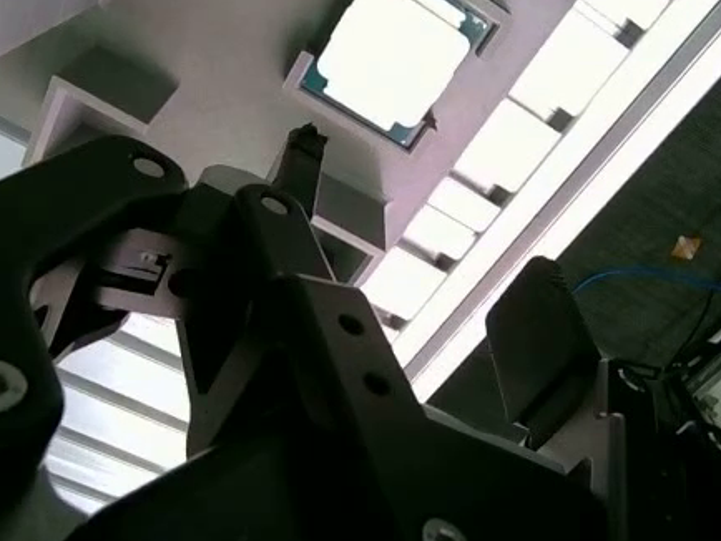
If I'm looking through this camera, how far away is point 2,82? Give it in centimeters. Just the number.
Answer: 25.1
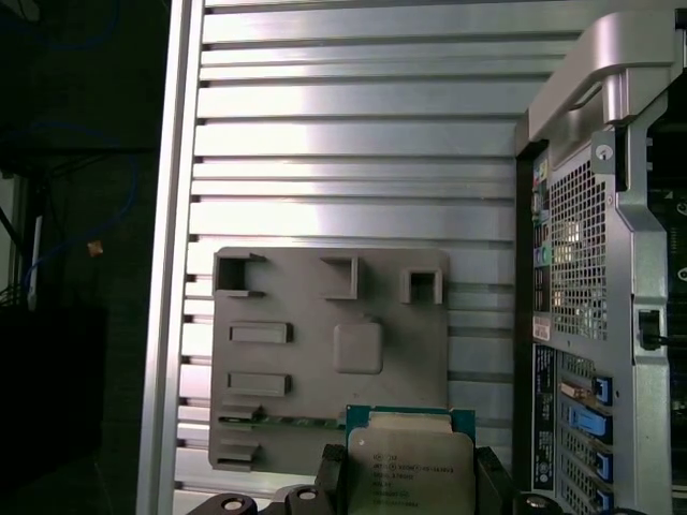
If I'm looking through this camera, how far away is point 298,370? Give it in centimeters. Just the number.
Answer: 39.1
